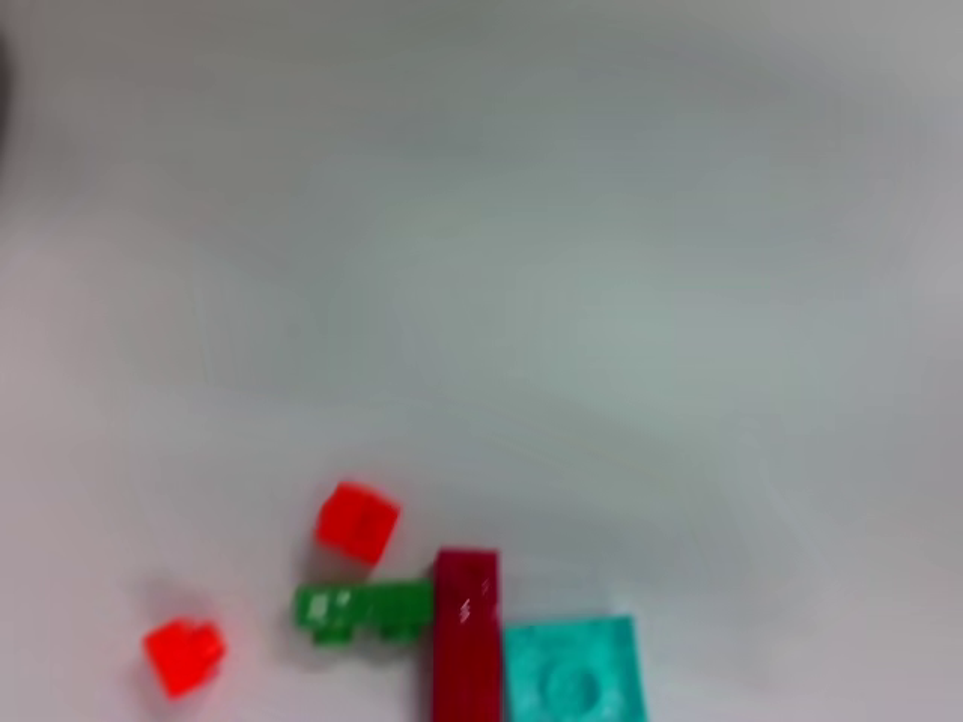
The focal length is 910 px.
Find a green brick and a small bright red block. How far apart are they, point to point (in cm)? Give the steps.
Green brick: at (396, 609), depth ≈ 20.9 cm
Small bright red block: at (355, 519), depth ≈ 21.5 cm
Gap in the image plane ≈ 2.2 cm
Depth gap = 21.5 - 20.9 = 0.6 cm
Distance = sqrt(gap in the image plane^2 + depth gap^2) = sqrt(2.2^2 + 0.6^2) = 2.3 cm
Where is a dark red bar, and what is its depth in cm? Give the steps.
Position in the image: (467, 688)
Edges: (434, 635), (500, 635)
Size in the image = 500 - 434 = 66 px
Real size ≈ 1.5 cm
Depth = focal length * real size / size in the image = 910 * 1.5 / 66 = 20.7 cm
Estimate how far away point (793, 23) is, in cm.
28.1
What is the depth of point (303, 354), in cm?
23.8
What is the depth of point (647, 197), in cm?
26.0
